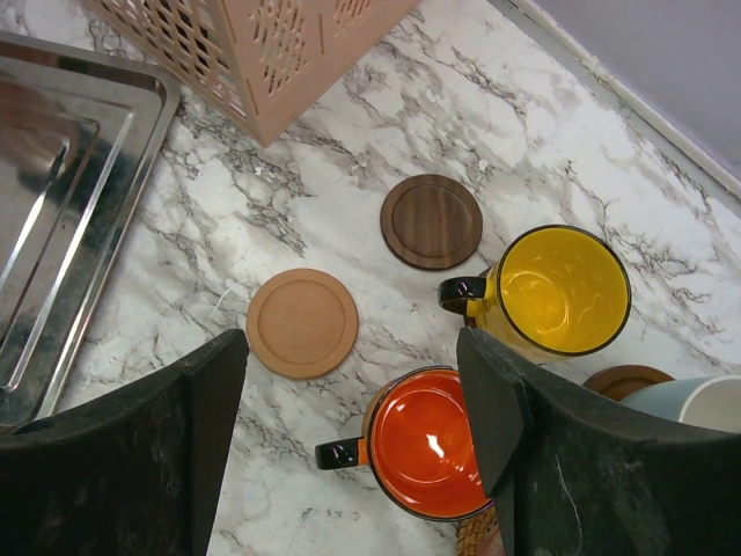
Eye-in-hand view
(1) What depth would a depth sensor at the camera report for the tan coaster @ (x=302, y=322)? Measure in cm. Answer in JSON.
Solution: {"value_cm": 37}
(2) How far does the orange cup @ (x=435, y=446) lie from the point of view of this shot? Measure in cm. Answer in JSON.
Solution: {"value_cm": 34}
(3) Judging by the image, how wide do you think the tan coaster @ (x=302, y=322) is? Measure in cm. Answer in JSON.
Solution: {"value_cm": 9}
(4) How far should the jaws open to grab the dark coaster @ (x=431, y=219)? Measure in cm. Answer in JSON.
Solution: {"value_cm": 9}
(5) Is the dark coaster @ (x=431, y=219) or is the woven coaster @ (x=475, y=539) the farther one from the camera? Answer in JSON.
Solution: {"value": "dark coaster"}
(6) Work out whether the yellow cup @ (x=562, y=290) or the light blue cup @ (x=706, y=403) is the more distant one. Answer in JSON.
Solution: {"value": "yellow cup"}
